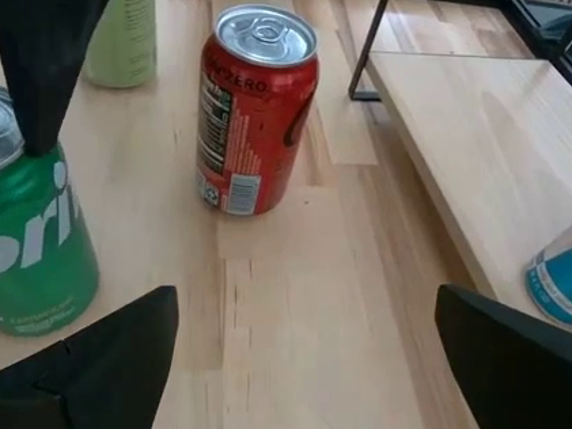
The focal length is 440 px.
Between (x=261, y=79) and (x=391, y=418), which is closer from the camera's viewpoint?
(x=261, y=79)

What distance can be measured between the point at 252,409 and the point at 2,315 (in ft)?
0.432

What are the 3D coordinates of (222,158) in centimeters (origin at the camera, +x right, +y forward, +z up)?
(-3.8, 26.0, 3.3)

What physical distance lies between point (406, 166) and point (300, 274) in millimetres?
148

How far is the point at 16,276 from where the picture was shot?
7.16 inches

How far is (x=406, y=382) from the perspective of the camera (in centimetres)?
25.6

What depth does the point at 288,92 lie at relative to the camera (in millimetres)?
226

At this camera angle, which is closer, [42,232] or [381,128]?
[42,232]

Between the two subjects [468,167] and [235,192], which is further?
[468,167]

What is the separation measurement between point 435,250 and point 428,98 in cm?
12.4

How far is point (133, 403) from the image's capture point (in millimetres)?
79

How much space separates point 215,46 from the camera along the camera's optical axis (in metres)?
0.221

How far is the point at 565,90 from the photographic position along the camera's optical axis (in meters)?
0.407

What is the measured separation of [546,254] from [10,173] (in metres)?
0.265

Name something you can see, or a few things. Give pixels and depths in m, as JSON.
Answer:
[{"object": "red can", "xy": [256, 110], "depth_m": 0.228}]

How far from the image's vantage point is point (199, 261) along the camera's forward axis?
0.916ft

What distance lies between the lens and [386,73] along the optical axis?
1.207 feet

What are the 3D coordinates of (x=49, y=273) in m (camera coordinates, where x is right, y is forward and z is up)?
(-0.106, 0.194, -0.027)
